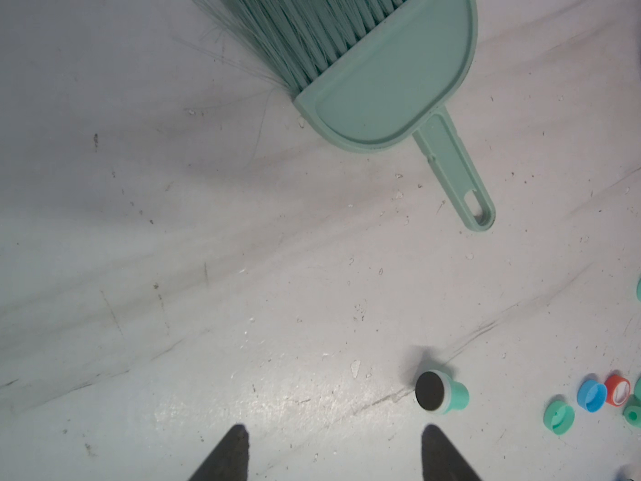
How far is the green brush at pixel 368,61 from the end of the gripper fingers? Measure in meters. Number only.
0.170
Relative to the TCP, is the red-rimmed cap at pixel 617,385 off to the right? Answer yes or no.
Yes
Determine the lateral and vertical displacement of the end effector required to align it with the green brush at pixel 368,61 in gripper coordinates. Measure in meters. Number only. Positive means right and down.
(0.016, -0.107)
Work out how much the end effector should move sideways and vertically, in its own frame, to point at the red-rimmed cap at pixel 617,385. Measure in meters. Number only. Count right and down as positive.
(0.255, 0.127)
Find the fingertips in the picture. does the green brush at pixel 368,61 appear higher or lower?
Higher
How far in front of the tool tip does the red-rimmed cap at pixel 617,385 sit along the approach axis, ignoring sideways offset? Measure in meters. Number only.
0.142
